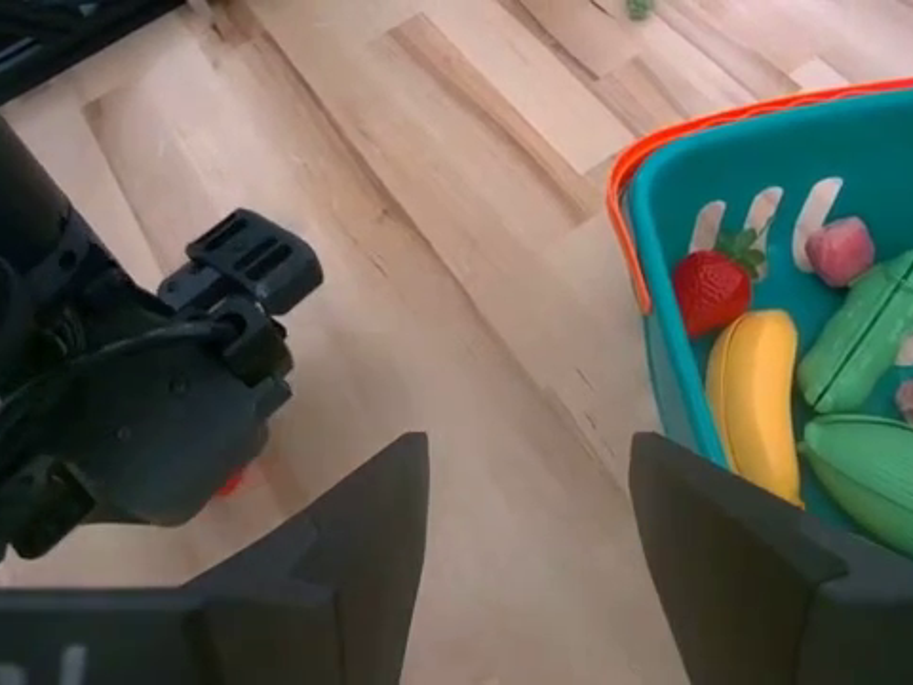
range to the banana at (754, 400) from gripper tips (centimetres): 18.2
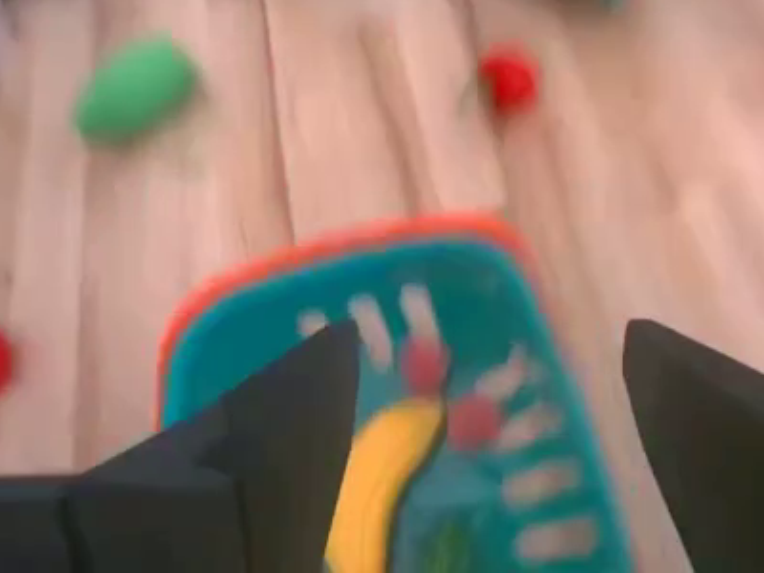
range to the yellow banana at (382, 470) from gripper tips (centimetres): 22.5
